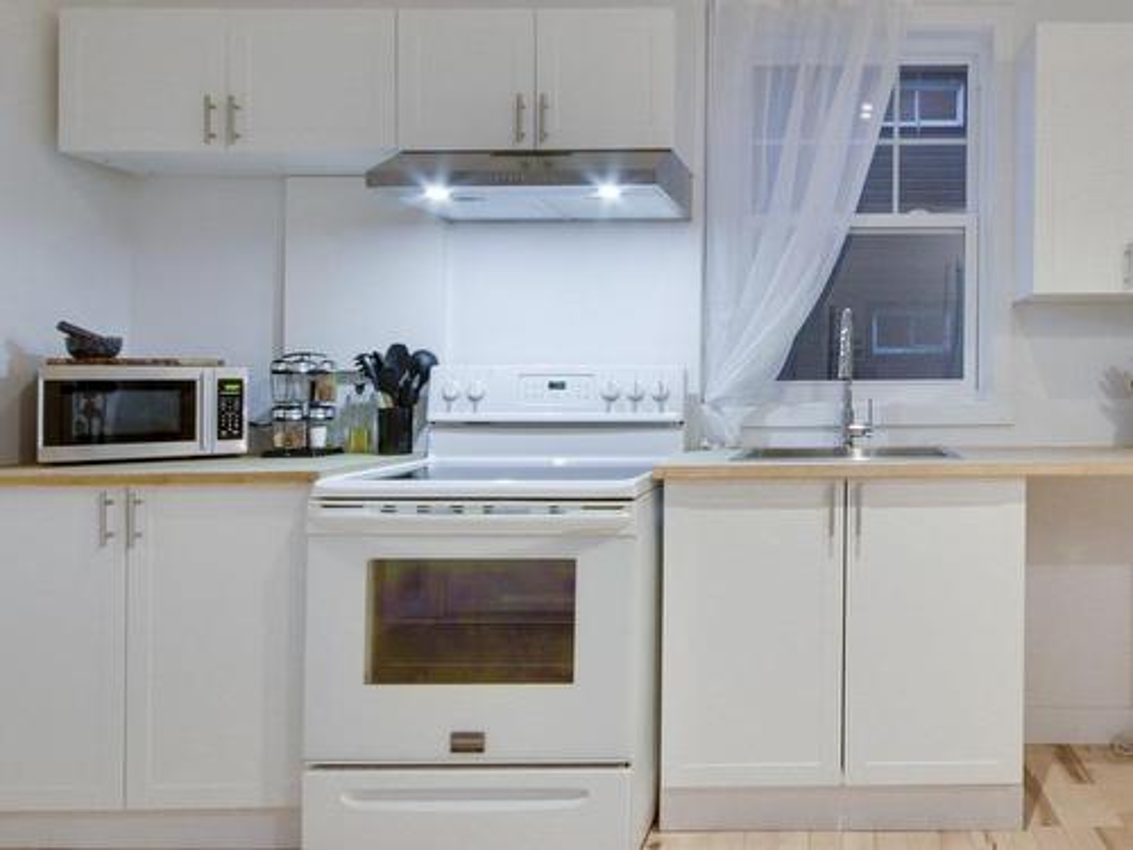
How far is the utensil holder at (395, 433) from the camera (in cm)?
321.3
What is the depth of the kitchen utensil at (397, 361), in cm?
324.4
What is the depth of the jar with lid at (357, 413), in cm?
332.6
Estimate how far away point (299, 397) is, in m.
3.166
